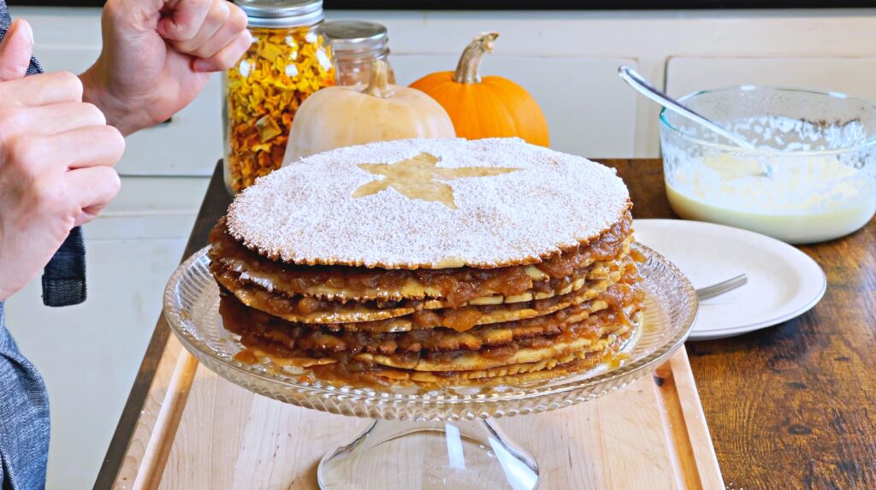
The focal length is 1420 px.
Q: Is the camera more than 680 mm away from the orange pumpkin at x=484, y=99?
A: yes
Q: Find the depth of the star shape on cake at x=422, y=178. Tell me briefly.
A: Somewhere near 795 mm.
Q: Need depth of the metal spoon in bowl at x=683, y=110 from the camera. Tell me briefly.
A: Roughly 1102 mm.
Q: Under 460 mm from the camera, the layered cake at x=430, y=264?
A: no
Q: distance from camera to the white ceramic plate? Tell me briefly.
A: Estimated at 1005 mm.
Q: The white pumpkin at x=365, y=116 and the surface at x=35, y=321: which one is nearer to the camera? Answer in a sentence.
A: The white pumpkin at x=365, y=116 is nearer the lens.
Q: Depth to the surface at x=733, y=97, please. Answer in a sentence.
A: It's roughly 1158 mm from the lens.
